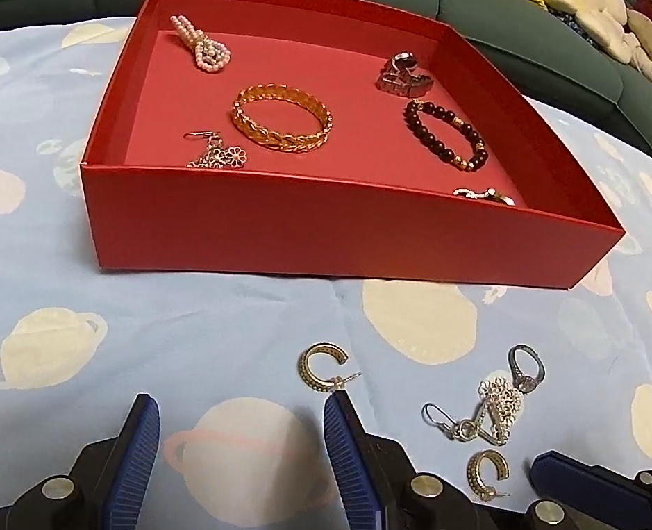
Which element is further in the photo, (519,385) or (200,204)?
(519,385)

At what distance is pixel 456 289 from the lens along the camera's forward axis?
190mm

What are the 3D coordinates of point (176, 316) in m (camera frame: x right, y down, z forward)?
(-0.052, 0.018, 0.143)

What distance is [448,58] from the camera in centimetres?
32.6

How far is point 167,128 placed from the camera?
0.665 feet

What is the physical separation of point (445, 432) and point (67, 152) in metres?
0.21

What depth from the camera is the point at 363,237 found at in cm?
15.4

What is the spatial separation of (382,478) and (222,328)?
0.272 ft

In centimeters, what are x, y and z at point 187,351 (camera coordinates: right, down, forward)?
(-4.6, 2.9, 13.5)

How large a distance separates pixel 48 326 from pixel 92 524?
0.09 meters

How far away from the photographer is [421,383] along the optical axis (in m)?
0.15

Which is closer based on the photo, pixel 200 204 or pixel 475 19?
pixel 200 204

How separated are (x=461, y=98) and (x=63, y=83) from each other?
0.29 meters

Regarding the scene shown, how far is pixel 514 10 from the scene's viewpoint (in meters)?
0.89

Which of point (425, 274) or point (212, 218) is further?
point (425, 274)

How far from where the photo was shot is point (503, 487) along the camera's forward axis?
0.450ft

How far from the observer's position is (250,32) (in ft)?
0.98

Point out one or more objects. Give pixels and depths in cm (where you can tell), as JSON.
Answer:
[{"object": "silver dangle earring", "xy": [482, 412], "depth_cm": 15.5}, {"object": "dark bead bracelet", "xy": [445, 135]}, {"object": "gold hoop earring", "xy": [321, 367]}, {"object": "ring", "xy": [525, 369]}, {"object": "gold bangle", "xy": [281, 119]}]
